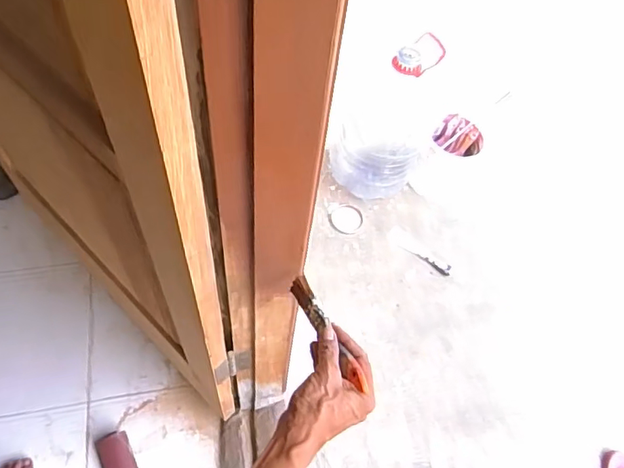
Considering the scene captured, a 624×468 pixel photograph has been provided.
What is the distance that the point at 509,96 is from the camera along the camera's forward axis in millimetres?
1439

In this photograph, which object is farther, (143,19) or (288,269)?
(288,269)

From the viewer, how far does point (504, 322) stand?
1.32 meters

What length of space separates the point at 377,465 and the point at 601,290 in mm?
871

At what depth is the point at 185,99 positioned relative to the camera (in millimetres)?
393

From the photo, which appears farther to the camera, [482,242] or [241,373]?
[482,242]

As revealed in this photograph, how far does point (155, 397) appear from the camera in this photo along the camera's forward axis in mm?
1242

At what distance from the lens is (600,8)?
2204mm

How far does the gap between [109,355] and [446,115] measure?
3.654 feet

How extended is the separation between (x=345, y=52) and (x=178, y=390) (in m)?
0.99

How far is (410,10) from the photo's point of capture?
139.7 centimetres

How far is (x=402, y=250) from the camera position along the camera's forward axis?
1408 millimetres

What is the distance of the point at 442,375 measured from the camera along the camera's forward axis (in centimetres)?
124.0

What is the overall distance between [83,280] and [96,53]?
3.616 feet

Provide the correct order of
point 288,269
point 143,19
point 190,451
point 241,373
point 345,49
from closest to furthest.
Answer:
1. point 143,19
2. point 288,269
3. point 241,373
4. point 190,451
5. point 345,49

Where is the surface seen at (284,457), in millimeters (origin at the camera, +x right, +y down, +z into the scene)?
(-25, 202, 465)

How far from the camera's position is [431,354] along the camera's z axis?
1.26 metres

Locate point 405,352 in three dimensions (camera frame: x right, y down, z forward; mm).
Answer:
(229, 291, 1257)

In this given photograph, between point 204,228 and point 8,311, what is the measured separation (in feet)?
3.50

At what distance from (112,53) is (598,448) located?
4.284 ft

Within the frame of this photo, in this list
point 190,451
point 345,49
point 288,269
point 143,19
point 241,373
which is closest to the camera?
point 143,19

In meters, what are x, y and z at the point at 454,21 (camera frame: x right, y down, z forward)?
(0.397, -0.590, 1.429)

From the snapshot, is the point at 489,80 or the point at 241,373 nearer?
the point at 241,373
